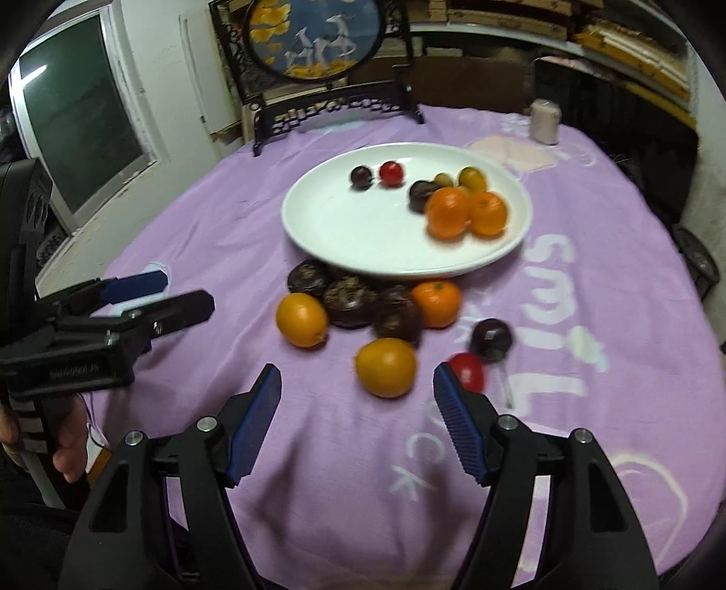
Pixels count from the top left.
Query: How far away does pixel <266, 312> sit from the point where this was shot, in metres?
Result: 0.226 metres
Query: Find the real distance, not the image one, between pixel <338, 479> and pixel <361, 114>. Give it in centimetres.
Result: 69.6 centimetres
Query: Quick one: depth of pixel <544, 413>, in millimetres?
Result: 138 millimetres
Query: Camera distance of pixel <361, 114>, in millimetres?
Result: 570 millimetres
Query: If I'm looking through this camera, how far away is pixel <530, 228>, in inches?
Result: 9.9 inches
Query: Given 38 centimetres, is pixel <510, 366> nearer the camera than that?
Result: yes
